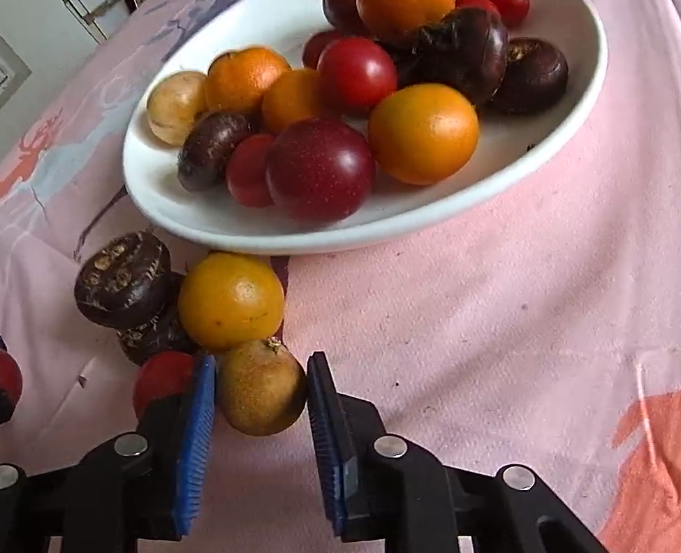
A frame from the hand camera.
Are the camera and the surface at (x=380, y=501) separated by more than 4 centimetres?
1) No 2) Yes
2)
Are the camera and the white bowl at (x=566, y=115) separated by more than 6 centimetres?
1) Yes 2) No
1)
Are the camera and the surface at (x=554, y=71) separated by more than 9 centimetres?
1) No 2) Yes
2)
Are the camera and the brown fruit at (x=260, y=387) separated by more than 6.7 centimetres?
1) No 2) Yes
2)
